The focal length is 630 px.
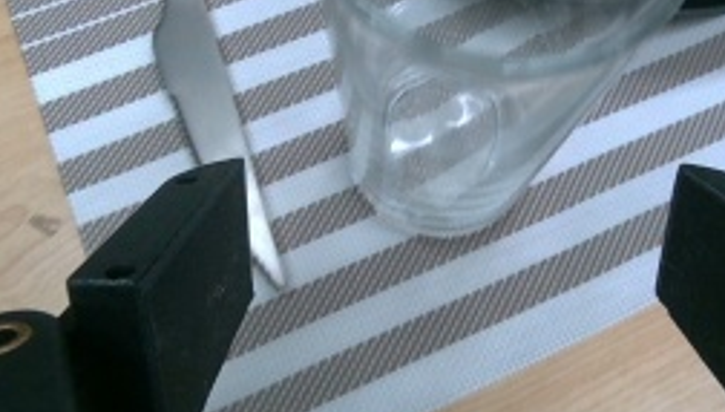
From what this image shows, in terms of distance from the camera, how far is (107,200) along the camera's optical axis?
0.658 feet

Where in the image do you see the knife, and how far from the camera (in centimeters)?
(199,84), 20.7 centimeters

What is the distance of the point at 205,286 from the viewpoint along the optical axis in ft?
0.28

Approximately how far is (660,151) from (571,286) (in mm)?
55

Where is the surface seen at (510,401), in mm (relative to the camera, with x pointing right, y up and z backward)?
(43, -56, -180)

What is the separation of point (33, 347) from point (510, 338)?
0.14m

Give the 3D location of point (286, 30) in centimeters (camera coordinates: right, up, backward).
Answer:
(-2.6, 6.1, -21.5)

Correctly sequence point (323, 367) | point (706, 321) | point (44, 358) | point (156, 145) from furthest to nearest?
point (156, 145) > point (323, 367) > point (706, 321) > point (44, 358)

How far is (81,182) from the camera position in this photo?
0.663 feet

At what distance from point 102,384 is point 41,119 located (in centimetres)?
16.2

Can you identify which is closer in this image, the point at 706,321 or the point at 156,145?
the point at 706,321

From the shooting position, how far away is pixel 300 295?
190mm

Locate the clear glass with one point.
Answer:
(496, 24)

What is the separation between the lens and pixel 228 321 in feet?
0.31

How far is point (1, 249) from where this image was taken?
0.649ft

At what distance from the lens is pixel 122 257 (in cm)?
7.5

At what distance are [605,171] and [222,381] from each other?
13.4 cm

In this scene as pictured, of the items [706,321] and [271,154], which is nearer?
[706,321]

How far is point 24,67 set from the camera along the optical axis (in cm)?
21.5

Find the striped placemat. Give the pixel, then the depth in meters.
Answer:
(712,110), 0.201 meters
